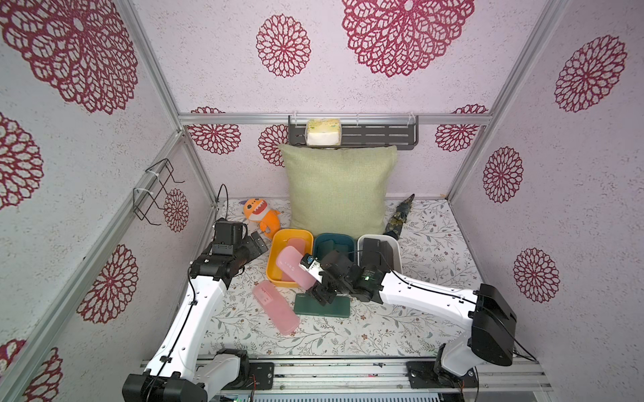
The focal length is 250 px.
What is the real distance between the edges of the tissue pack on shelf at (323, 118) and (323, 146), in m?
0.108
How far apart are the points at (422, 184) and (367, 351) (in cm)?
82.1
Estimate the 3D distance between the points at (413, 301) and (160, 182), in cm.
83.1
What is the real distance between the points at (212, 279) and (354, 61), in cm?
78.6
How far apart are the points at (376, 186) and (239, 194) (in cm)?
70.2
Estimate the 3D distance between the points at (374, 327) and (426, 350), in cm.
17.5
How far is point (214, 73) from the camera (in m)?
0.837
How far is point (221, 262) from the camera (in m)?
0.526
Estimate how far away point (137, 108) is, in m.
0.760
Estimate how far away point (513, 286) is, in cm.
88.2
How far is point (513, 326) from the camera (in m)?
0.476
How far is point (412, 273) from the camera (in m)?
0.989
